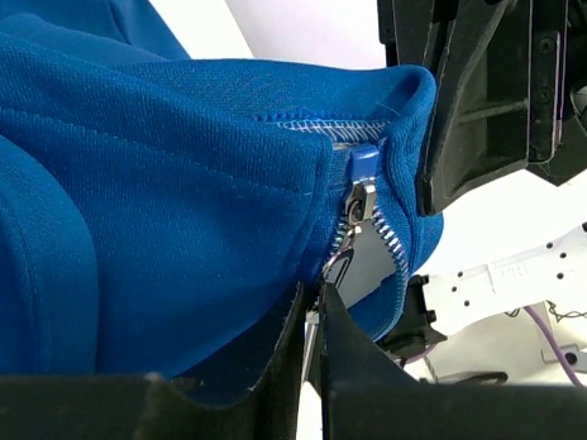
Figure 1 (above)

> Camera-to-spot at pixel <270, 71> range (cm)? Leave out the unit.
13.1
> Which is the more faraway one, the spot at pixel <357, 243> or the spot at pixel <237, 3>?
spot at pixel <237, 3>
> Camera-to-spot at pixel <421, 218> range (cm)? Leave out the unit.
14.5
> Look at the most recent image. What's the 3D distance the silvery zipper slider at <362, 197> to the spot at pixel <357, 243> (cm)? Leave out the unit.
1.7
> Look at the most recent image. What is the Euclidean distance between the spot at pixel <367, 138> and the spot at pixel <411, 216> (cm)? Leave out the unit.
2.6
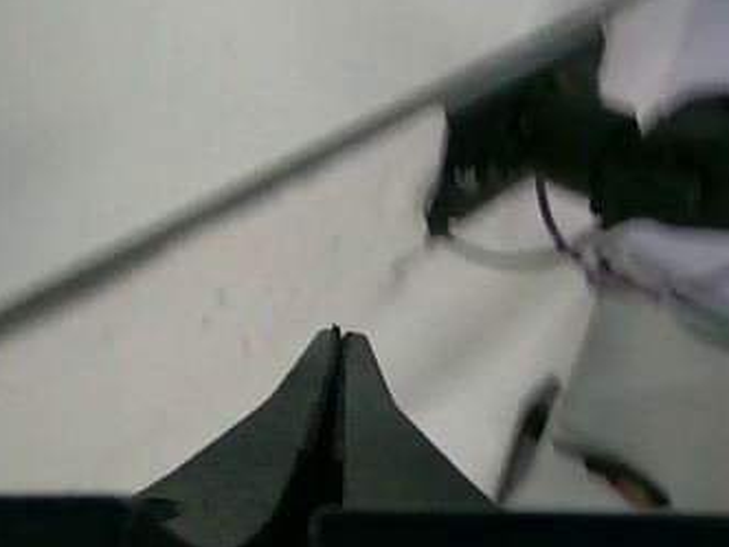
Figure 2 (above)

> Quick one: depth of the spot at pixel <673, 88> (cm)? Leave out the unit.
76.7
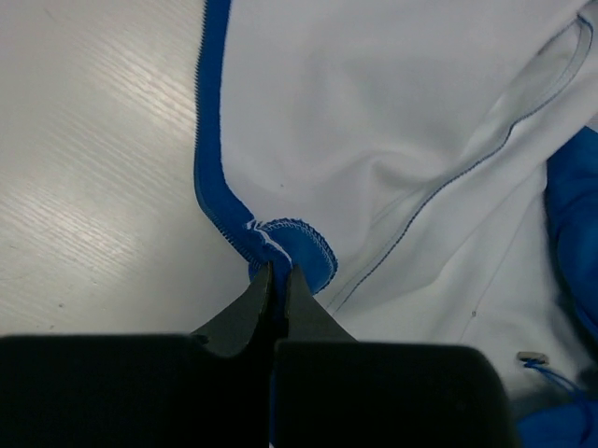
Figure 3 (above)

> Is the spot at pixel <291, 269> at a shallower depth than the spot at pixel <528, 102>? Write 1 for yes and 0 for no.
1
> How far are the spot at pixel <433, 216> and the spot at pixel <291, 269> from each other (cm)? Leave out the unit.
18.1
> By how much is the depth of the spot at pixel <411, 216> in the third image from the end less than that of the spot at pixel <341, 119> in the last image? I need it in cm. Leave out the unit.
11.5
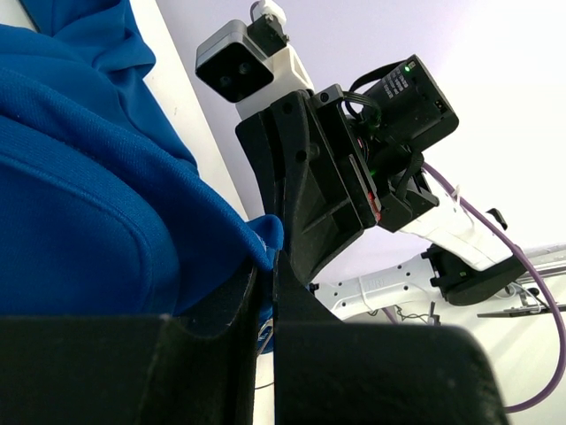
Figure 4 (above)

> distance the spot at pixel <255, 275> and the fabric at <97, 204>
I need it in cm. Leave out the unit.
5.3
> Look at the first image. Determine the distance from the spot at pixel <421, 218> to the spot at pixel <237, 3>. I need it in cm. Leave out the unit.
62.8
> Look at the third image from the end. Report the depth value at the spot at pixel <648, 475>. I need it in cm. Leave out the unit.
126.8
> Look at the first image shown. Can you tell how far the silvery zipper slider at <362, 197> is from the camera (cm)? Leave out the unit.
13.0
